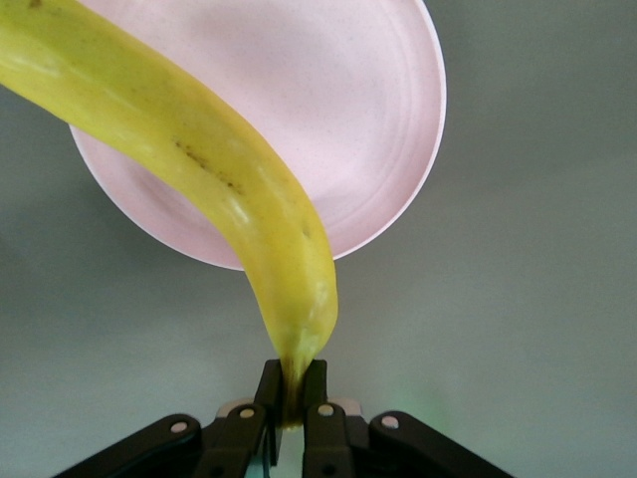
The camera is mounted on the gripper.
please estimate depth for the spot at pixel 421,129
Answer: 21.6 centimetres.
Judge whether the spot at pixel 454,25 lies more than 10 centimetres away from the camera. (yes/no)
Answer: Yes.
So how far away from us is the spot at pixel 239,442 in this picture?
Answer: 10.0 centimetres.
Which has the larger depth value, the spot at pixel 367,391 or the spot at pixel 472,274?
Answer: The spot at pixel 367,391.
Which of the spot at pixel 250,202 and the spot at pixel 551,133 is at the front, depth-wise?
Answer: The spot at pixel 250,202.
